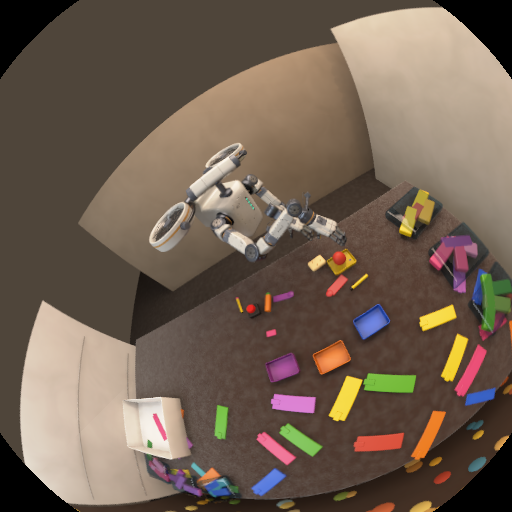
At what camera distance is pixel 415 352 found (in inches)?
19.38

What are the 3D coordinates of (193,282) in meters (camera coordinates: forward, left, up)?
(2.650, 0.923, -0.392)

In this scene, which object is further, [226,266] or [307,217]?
[226,266]

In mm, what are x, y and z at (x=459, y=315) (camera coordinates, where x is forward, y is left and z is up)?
(434, -883, -258)

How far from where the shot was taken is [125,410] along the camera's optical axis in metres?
0.82

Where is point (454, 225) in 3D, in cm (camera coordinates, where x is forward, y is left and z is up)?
(61.3, -110.8, 17.0)

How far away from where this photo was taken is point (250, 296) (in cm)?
107.8

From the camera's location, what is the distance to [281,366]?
758mm

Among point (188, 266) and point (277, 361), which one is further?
point (188, 266)

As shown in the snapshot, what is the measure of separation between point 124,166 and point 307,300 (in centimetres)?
199.3

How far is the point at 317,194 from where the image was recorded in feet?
7.46

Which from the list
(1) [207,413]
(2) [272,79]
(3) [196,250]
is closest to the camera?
(1) [207,413]

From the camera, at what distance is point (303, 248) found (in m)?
1.08

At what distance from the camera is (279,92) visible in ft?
4.32

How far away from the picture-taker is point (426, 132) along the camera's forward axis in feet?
2.70

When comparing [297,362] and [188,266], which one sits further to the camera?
[188,266]

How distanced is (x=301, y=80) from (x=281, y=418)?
2.56 metres

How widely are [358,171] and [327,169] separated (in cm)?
55.0

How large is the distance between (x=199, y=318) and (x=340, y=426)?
40.80 inches

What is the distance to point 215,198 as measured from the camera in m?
1.02

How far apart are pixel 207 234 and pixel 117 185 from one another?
1242 millimetres

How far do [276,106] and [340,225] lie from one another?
136.9 centimetres

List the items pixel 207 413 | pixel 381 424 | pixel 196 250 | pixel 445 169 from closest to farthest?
pixel 381 424, pixel 207 413, pixel 445 169, pixel 196 250
